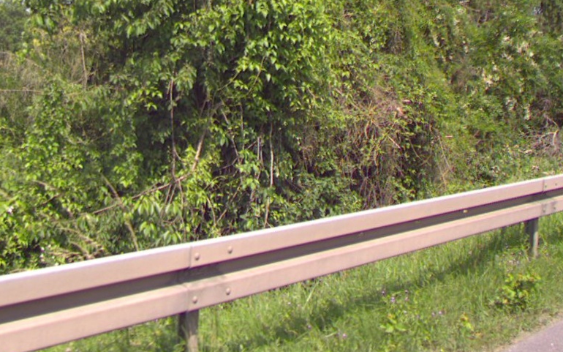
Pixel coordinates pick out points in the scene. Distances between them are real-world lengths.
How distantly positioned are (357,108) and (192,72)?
409 centimetres

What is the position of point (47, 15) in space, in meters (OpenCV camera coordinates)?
(-2.45, -1.61, 7.27)

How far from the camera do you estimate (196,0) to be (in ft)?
25.4

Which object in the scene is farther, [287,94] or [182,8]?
[287,94]

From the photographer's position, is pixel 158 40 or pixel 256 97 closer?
pixel 158 40

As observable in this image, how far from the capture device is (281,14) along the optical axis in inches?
323

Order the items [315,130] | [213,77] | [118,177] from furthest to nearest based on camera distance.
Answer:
1. [315,130]
2. [213,77]
3. [118,177]

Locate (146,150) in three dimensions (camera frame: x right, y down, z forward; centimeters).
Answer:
(-152, -26, 815)

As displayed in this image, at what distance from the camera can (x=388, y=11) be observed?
39.8 feet

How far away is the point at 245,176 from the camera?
9092mm

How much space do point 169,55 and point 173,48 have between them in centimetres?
38

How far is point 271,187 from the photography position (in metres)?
9.39

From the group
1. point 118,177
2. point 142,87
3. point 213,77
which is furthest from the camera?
point 213,77

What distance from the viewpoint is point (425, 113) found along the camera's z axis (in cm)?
1207

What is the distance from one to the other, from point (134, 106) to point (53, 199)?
2123 mm

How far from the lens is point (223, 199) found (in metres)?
9.29

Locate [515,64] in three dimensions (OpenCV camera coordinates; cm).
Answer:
(474, -227, 1619)

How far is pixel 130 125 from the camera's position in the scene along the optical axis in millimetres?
7810

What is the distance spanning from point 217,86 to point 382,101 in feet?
10.6

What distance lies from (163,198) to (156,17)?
2.51 meters

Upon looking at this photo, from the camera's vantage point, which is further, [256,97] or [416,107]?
[416,107]

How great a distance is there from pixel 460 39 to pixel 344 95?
43.7ft

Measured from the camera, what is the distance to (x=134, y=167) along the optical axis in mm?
7231
